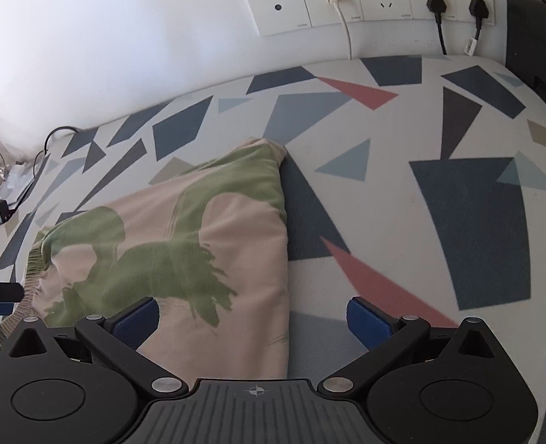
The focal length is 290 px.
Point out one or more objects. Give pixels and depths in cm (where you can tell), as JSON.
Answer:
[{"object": "sheet", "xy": [462, 212], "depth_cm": 19.2}, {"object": "dark cabinet", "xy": [540, 44]}]

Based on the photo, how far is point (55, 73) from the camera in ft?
1.462

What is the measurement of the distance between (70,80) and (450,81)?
2.303ft

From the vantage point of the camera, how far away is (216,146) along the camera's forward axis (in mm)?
334

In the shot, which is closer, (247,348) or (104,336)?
(104,336)

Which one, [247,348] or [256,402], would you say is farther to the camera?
[247,348]

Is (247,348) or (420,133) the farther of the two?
(420,133)

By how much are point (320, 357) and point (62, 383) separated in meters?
0.137

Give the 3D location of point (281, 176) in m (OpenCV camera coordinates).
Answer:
(0.008, -0.042, 0.269)

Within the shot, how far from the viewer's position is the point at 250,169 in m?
0.243

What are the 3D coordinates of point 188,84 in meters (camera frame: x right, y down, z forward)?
(-0.152, -0.256, 0.484)

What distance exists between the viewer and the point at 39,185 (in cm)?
46.7

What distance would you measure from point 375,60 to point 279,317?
414mm

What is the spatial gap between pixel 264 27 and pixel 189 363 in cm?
46.6

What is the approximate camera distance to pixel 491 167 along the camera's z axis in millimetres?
210

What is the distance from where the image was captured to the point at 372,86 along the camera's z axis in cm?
33.8

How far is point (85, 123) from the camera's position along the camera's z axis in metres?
0.550

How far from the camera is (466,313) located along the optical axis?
0.481 feet
